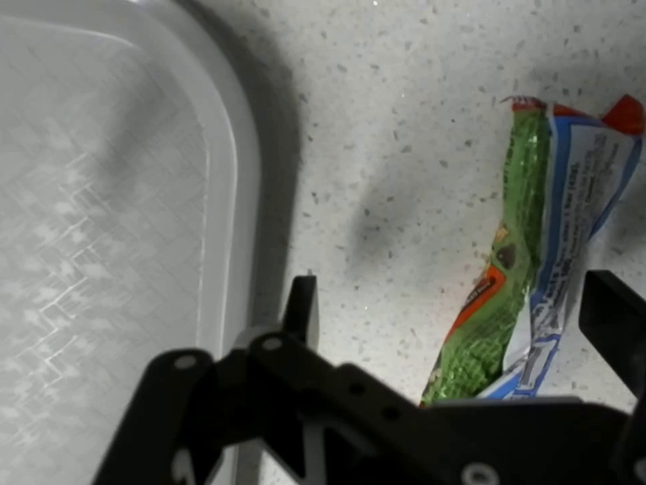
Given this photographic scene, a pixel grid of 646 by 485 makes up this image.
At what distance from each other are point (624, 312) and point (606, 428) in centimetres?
5.6

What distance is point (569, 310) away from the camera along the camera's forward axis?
0.571 ft

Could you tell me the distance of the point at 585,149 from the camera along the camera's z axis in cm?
13.3

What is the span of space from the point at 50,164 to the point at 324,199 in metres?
0.09

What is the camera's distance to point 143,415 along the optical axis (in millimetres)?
92

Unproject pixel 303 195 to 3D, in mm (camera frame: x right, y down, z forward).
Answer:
(-7, -17, 175)

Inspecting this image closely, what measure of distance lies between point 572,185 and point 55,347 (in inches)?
7.63

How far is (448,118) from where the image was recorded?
0.16 metres

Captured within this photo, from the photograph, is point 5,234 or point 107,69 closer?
point 107,69

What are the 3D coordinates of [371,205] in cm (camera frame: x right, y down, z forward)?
(1.8, -1.3, 17.5)

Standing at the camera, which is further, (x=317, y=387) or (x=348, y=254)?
(x=348, y=254)

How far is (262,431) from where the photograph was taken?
0.11 m

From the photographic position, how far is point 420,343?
193 millimetres

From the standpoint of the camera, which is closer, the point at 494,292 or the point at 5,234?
the point at 494,292

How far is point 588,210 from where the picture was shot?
14.0cm

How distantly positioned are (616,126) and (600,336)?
0.208ft

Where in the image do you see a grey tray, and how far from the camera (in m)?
(57, 202), 0.178 m

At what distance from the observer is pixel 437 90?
0.525 ft
